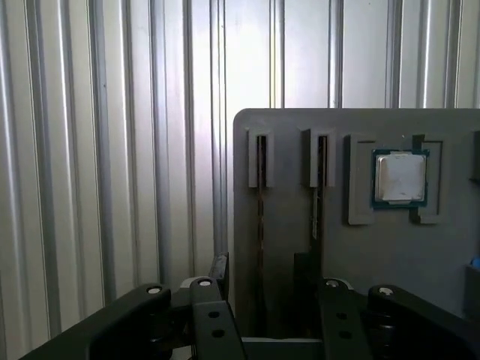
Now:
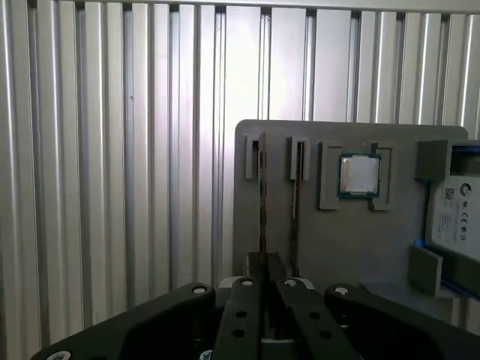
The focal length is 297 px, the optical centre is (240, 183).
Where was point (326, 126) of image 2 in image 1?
[353, 114]
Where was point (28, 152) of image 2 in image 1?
out of view
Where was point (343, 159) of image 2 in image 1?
[379, 157]
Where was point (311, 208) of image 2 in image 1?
[337, 224]
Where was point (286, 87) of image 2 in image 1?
[301, 65]
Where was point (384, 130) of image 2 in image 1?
[430, 118]
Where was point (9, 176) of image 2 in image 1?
out of view
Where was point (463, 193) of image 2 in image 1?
out of view
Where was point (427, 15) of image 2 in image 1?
out of view
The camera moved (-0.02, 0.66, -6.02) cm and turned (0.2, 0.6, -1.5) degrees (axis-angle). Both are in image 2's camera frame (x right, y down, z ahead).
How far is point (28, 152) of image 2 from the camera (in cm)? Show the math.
Match in image 1: out of view, so can't triangulate
Depth ≈ 25.6 cm
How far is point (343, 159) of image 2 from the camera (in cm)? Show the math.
Match in image 1: (379, 157)
Lens distortion: small
Without the rotation = (379, 157) rotated by (-0.2, -0.6, 1.5) degrees = (376, 162)
Parallax in x = 376 - 343 = 33 px
Pixels from centre = 376 - 240 = 136 px
Depth = (focal length · move right - pixels from centre · move ahead) / parallax = (297 · (-0.02) - 136 · (-6.02)) / 33 = (-5.94 - (-818.72)) / 33 = 812.78 / 33 = 24.6 cm
